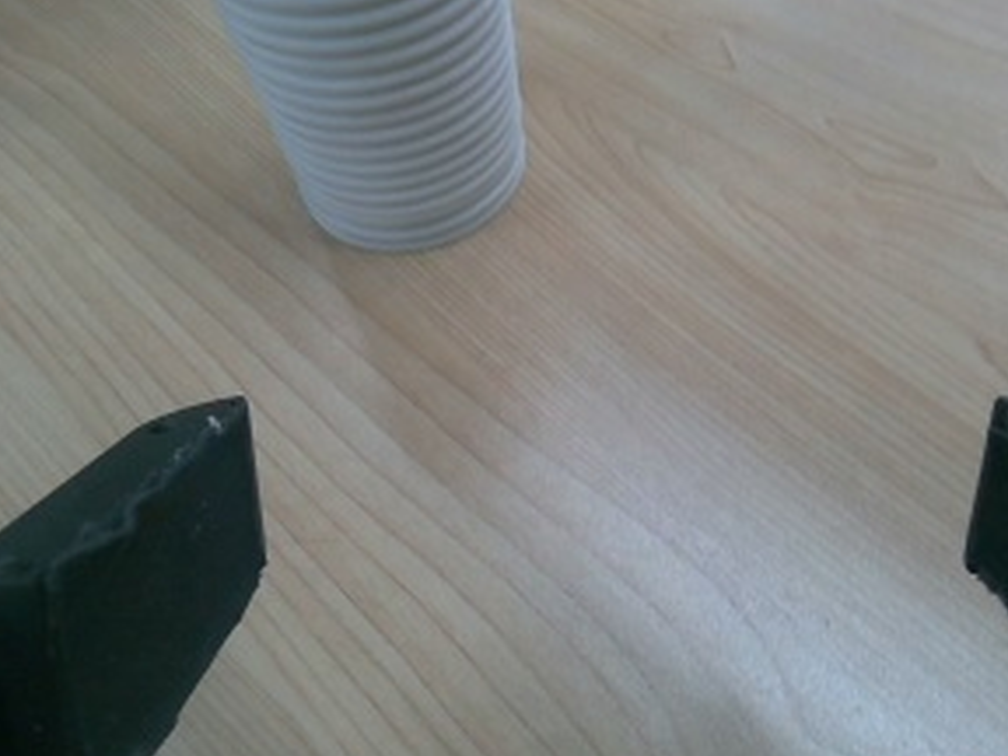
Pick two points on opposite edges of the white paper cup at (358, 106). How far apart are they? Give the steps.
Physical size ~ 6.8 cm
Edge pixels: (267, 106), (519, 106)
Apparent size = 519 - 267 = 252 px
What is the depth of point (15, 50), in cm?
29.6
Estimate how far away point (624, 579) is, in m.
0.18
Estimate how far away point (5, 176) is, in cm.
26.0
